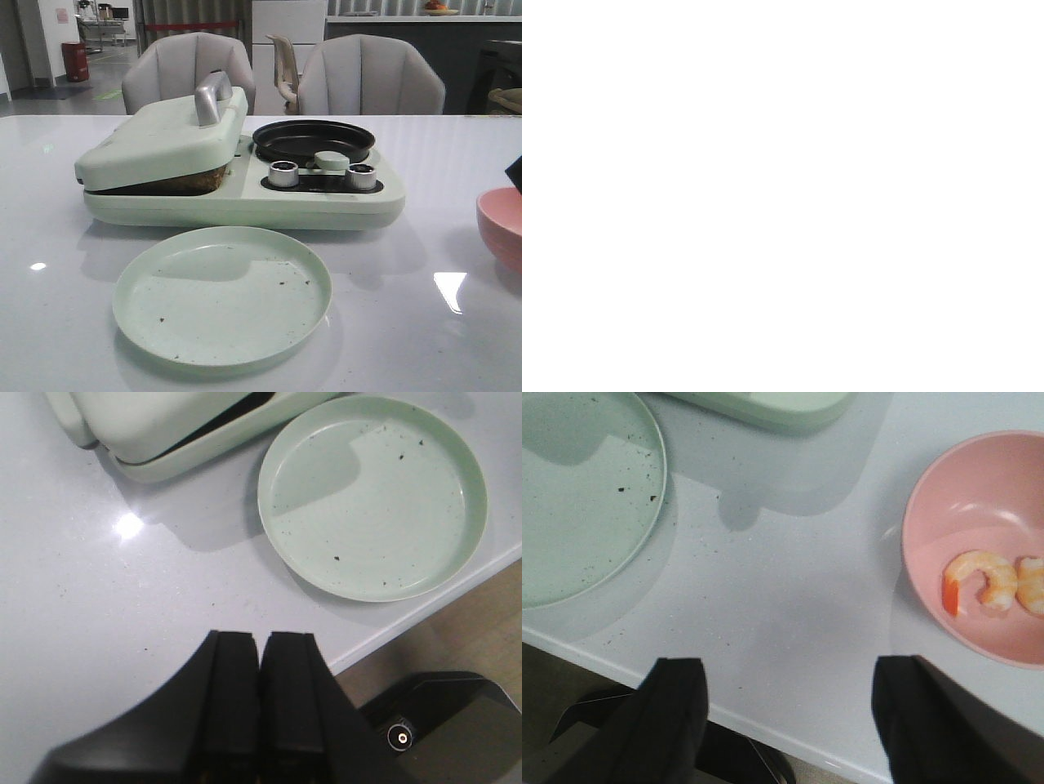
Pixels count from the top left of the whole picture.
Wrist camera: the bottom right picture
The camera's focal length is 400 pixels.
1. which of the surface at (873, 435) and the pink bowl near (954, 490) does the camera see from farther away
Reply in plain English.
It's the surface at (873, 435).
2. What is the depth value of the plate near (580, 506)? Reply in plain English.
Close to 29.5 cm.
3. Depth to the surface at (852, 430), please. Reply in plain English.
About 30.5 cm.
